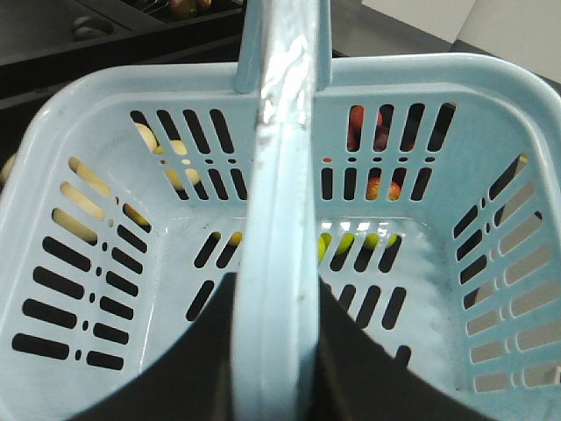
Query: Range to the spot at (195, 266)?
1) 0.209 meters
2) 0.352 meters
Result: 2
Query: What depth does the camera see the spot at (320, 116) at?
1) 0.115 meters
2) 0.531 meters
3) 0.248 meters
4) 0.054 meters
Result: 3
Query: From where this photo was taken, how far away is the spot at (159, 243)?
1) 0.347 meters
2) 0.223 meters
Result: 1
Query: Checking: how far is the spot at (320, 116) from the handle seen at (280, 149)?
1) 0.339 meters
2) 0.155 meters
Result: 2
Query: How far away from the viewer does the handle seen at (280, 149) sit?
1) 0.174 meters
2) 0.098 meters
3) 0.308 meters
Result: 2
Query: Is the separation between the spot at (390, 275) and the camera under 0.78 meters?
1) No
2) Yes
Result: 2
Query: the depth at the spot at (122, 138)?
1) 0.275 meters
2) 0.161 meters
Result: 1
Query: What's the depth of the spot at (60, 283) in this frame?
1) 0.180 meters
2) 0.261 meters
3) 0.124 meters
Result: 2
